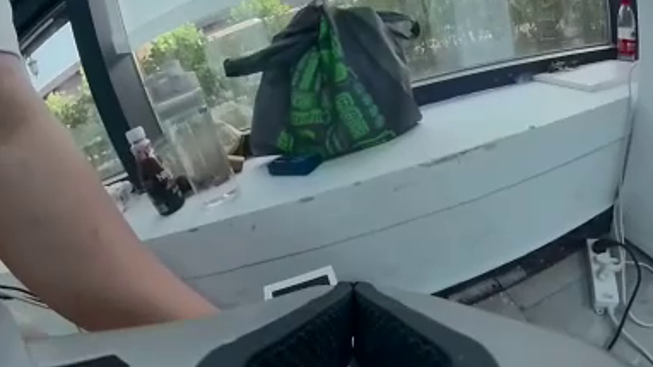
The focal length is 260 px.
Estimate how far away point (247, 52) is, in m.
0.636
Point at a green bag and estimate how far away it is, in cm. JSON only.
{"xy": [323, 86], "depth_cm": 44.3}
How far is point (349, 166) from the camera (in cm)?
42.7
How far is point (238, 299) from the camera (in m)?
0.408
